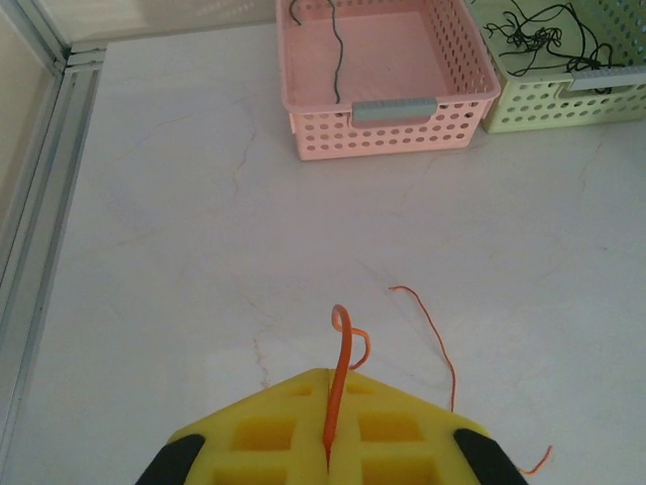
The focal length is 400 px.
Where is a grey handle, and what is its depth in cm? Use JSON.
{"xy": [411, 106], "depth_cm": 36.6}
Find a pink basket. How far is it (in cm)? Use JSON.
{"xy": [418, 83], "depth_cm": 49.7}
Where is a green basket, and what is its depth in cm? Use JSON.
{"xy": [550, 98], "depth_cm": 40.3}
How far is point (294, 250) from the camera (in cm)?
39.2
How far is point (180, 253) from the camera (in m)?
0.395
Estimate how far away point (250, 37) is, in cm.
56.3
